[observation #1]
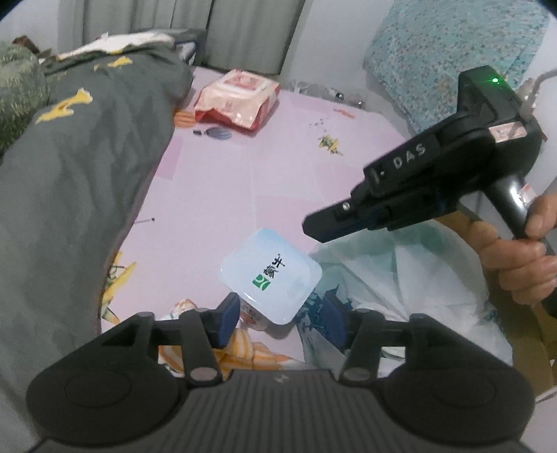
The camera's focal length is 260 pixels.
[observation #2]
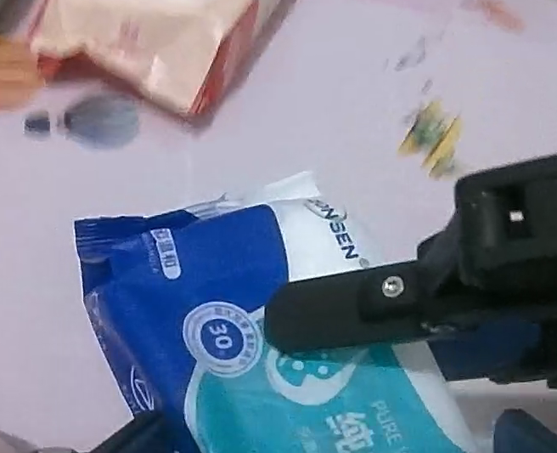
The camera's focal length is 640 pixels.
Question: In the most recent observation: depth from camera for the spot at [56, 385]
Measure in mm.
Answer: 245 mm

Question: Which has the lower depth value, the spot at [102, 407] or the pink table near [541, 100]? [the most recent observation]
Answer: the spot at [102, 407]

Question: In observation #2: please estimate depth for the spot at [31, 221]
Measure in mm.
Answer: 288 mm

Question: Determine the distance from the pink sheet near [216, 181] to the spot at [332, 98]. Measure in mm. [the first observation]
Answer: 1732 mm

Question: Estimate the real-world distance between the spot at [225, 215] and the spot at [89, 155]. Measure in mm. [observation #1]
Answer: 165 mm

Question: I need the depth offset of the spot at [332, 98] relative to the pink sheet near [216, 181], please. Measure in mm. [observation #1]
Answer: 1372 mm

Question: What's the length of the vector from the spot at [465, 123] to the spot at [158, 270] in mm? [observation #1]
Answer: 246 mm

